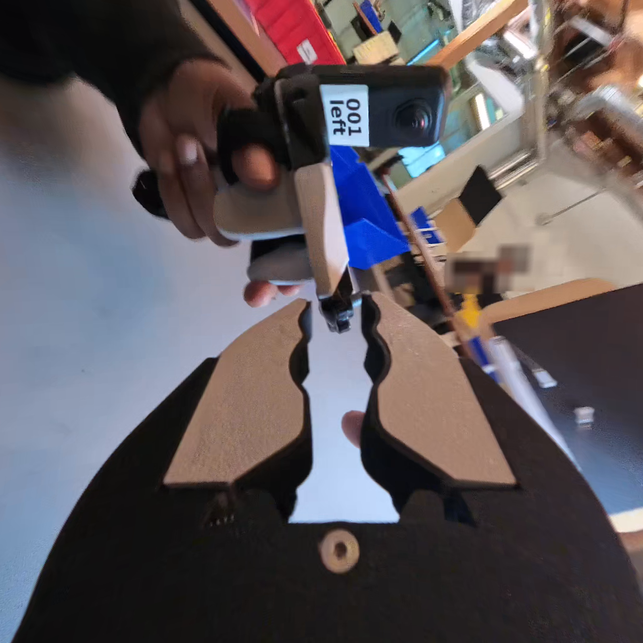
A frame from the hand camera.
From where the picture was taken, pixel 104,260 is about 20.6 cm away.
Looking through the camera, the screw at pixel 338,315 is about 13.7 cm away.
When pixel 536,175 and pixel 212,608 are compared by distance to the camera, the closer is pixel 212,608.
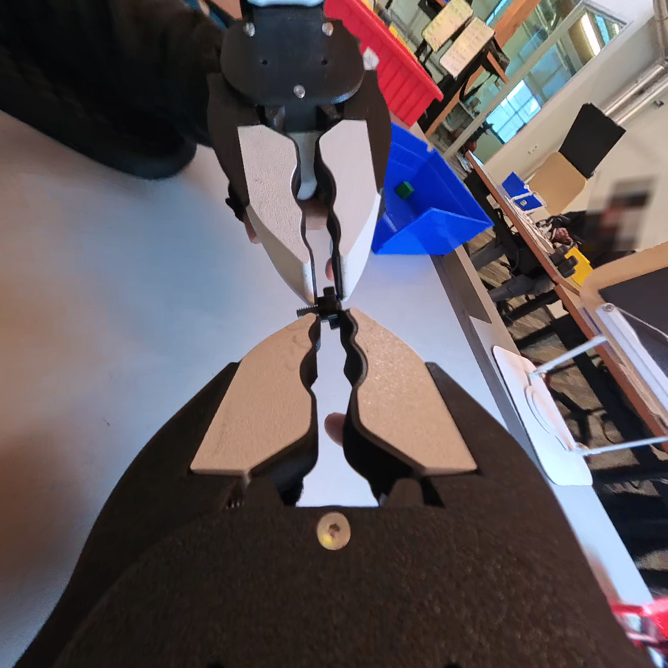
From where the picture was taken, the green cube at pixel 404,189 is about 60.4 cm away.
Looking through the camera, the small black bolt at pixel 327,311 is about 13.7 cm away.
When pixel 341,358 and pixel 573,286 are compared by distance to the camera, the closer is pixel 341,358.
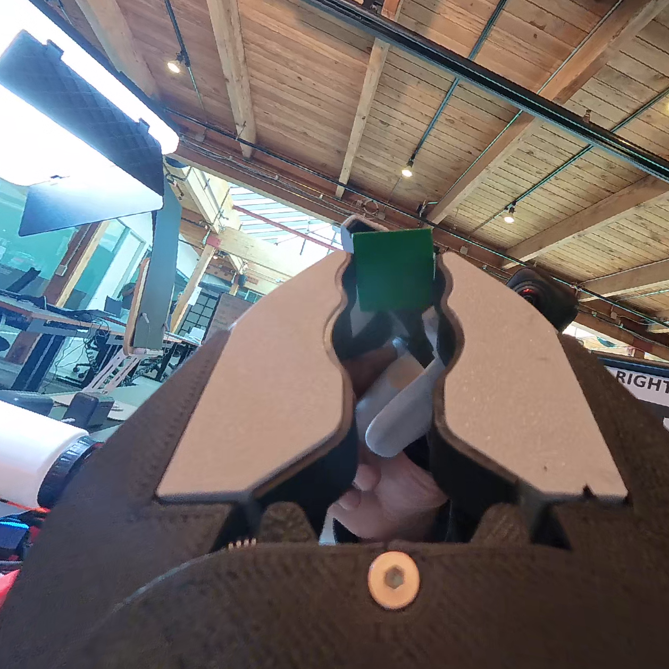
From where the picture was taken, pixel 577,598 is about 4.8 cm away.
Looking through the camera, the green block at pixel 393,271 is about 13.0 cm away.
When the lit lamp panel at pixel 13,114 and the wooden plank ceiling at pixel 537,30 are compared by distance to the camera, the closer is the lit lamp panel.
